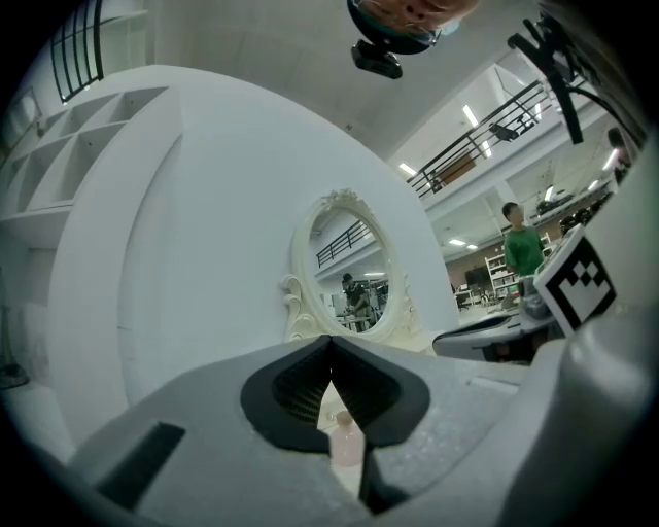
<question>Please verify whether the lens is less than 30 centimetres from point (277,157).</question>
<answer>no</answer>
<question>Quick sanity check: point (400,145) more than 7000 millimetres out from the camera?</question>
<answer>no</answer>
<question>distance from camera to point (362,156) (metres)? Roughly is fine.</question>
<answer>1.11 metres</answer>
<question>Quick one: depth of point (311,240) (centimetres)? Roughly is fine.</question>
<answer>61 centimetres</answer>
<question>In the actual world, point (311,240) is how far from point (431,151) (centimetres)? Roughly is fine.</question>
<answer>535 centimetres</answer>
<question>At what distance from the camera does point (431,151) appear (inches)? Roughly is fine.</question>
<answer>140 inches</answer>
